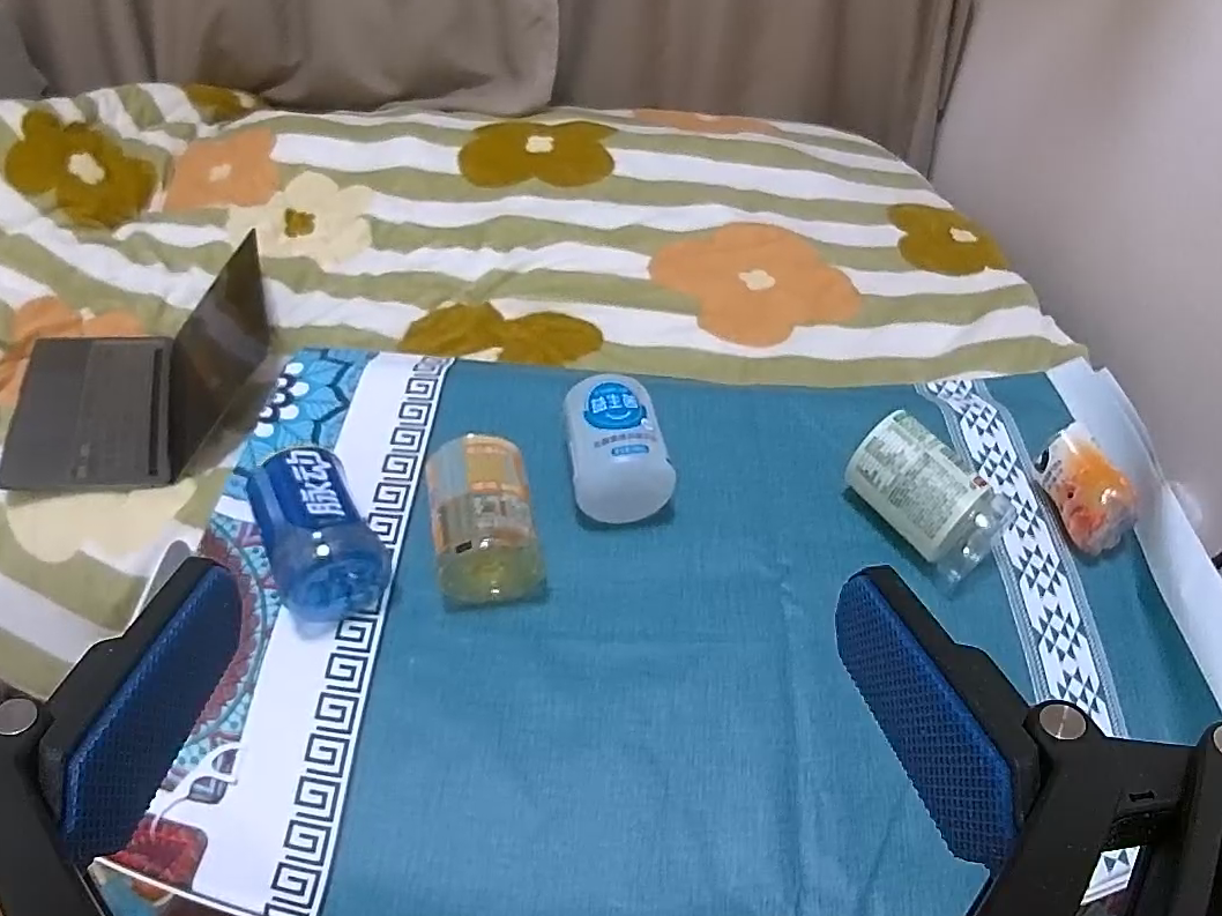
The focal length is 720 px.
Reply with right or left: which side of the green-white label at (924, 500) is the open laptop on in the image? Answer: left
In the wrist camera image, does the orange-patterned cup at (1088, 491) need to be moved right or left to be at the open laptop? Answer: left
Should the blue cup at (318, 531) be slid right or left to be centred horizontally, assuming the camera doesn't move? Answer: right
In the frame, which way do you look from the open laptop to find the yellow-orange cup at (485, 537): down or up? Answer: down
